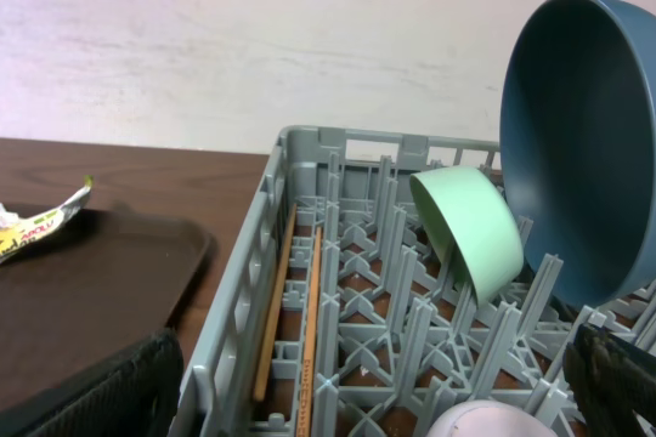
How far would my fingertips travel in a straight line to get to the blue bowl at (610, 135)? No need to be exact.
The blue bowl at (610, 135) is 10 inches away.
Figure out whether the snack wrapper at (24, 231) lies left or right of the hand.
I'd say left.
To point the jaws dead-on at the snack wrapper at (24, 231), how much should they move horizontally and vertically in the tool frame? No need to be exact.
Shift 12 inches left and 3 inches down.
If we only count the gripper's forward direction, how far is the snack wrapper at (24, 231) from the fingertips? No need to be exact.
9 inches more.
